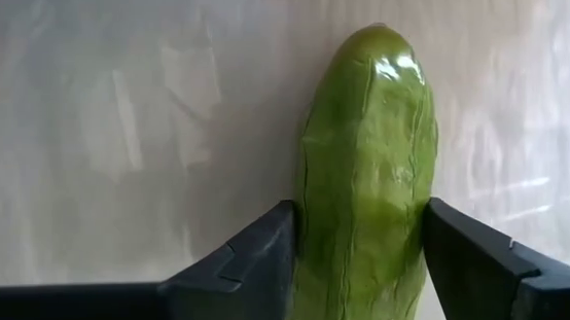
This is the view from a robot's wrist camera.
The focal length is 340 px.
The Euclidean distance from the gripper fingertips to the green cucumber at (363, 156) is 2.9 centimeters.
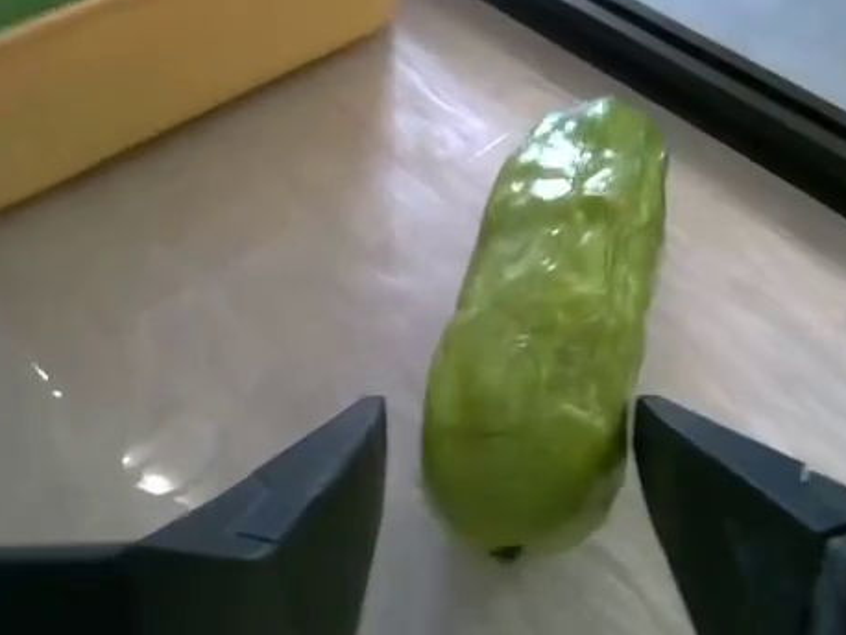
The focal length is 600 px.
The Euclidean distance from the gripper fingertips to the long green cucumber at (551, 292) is 2.5 centimeters.
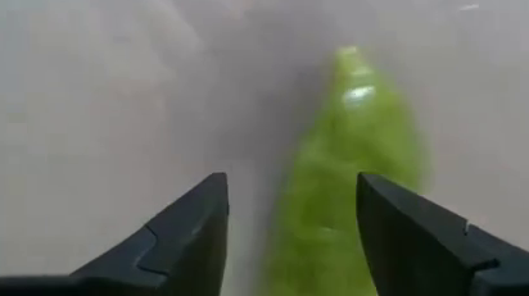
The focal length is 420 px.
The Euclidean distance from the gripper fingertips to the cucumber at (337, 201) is 5.7 centimeters.
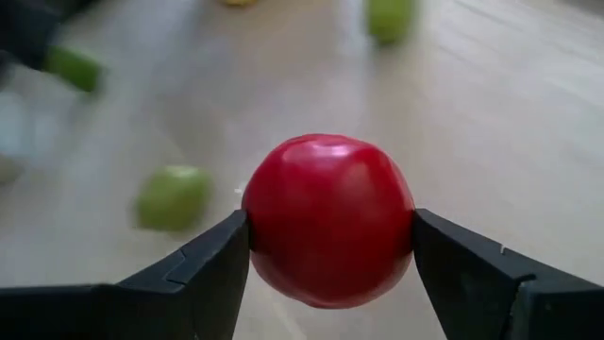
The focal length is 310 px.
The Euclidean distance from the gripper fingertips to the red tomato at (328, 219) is 1.5 centimeters.
